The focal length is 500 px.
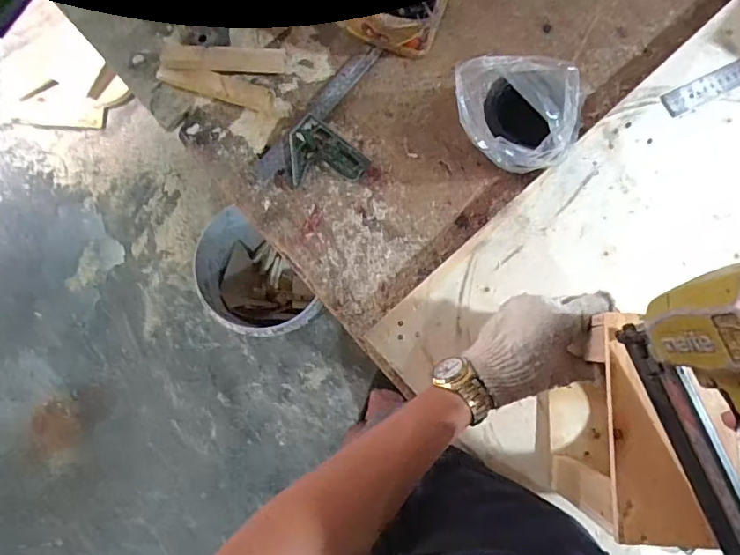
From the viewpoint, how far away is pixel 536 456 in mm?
538

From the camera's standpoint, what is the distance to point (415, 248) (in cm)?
60.8

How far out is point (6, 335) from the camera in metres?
1.29

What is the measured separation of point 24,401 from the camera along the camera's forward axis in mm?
1279

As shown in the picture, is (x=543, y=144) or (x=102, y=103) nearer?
(x=543, y=144)

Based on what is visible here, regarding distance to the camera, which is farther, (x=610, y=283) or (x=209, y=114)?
(x=209, y=114)

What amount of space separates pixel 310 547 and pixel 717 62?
0.68 m

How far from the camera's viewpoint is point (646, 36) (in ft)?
2.08

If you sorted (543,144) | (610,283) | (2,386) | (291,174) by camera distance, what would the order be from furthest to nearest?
1. (2,386)
2. (291,174)
3. (610,283)
4. (543,144)

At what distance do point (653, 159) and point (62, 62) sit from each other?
1.43 m

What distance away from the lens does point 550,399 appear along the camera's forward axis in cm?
54.2

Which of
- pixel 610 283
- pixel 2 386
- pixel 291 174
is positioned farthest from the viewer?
pixel 2 386

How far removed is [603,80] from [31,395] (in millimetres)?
1446

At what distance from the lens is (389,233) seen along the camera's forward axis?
24.11 inches

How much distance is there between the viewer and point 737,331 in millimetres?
249

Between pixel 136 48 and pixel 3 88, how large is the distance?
1003 mm

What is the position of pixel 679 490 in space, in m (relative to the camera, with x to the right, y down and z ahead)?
(0.226, 0.155, 0.364)

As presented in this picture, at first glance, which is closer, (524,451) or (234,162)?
(524,451)

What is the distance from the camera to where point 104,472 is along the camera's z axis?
4.243 ft

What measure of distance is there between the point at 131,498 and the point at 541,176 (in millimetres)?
1286

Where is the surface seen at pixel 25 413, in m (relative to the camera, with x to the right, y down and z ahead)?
(-0.891, 0.352, 1.290)

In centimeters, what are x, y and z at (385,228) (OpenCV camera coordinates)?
(1.9, -6.0, 61.3)

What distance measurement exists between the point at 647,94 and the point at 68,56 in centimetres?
138.6
